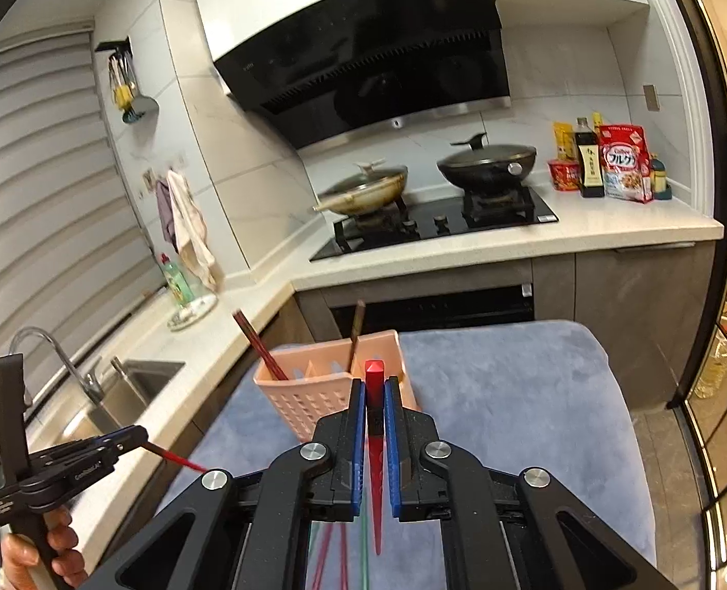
Input: Which is farther out, the point at column 108, row 356 or the point at column 163, row 250?
Output: The point at column 163, row 250.
Input: Work out how much farther the point at column 612, row 209 lies from the camera than the point at column 398, row 457 does. (Unit: millimeters) No need to be exact.
Output: 627 mm.
Input: Please compute the straight-line distance between the point at column 163, row 250 and the point at column 612, row 209. (Unit: millimeters) No need to be exact.
Output: 1555 mm.
Input: As seen in the photo, which lies farther from the camera: the point at column 387, row 534 or the point at column 302, row 271?
Output: The point at column 302, row 271.
Input: What's the spatial distance between the point at column 387, row 534 and the point at column 108, row 356? (Unit: millimeters) No need to be exact.
Output: 1036 mm.
Input: What's the straight distance from the point at column 302, row 271 over to the point at column 398, row 457? (Unit: millimeters) No need to be exact.
Output: 929 mm.
